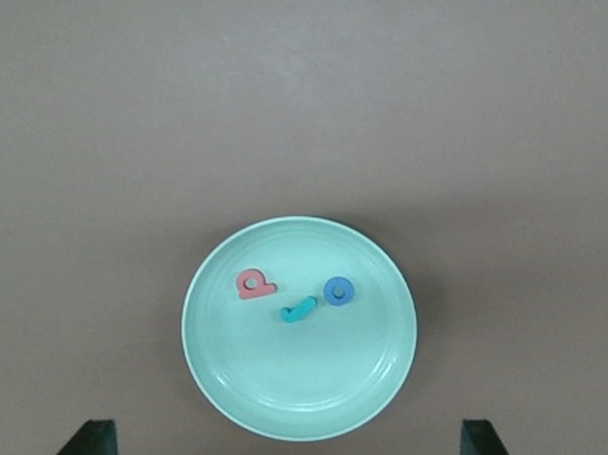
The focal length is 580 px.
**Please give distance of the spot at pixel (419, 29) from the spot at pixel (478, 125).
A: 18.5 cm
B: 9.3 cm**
B

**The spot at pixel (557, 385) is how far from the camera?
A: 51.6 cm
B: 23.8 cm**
A

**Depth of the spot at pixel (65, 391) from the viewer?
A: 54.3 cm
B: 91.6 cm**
A

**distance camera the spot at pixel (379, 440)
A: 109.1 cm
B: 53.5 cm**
B

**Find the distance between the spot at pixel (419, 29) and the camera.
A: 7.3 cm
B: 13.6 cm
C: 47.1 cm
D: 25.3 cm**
C

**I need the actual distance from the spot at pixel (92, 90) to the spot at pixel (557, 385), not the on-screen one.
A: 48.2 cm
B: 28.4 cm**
A

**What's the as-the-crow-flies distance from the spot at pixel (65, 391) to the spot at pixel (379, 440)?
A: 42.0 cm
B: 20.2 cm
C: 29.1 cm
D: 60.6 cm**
C

